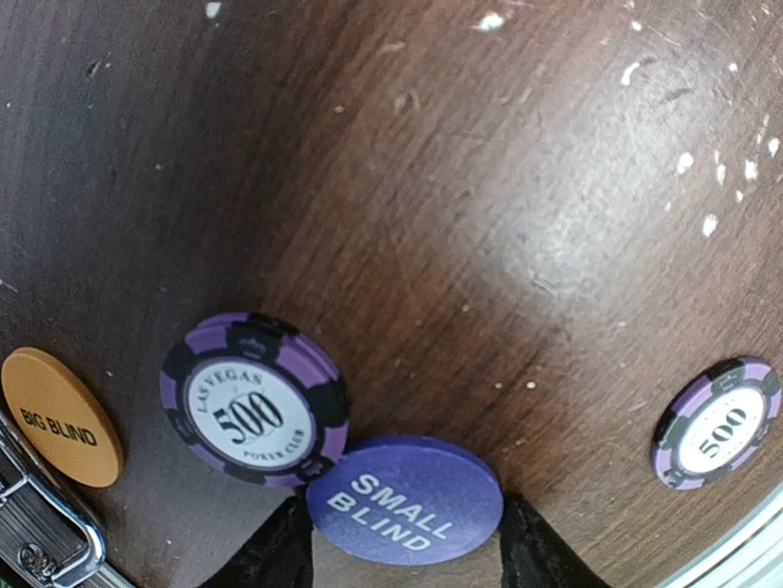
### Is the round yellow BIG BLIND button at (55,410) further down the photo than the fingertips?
No.

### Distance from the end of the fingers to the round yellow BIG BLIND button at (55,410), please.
About 10.2 centimeters.

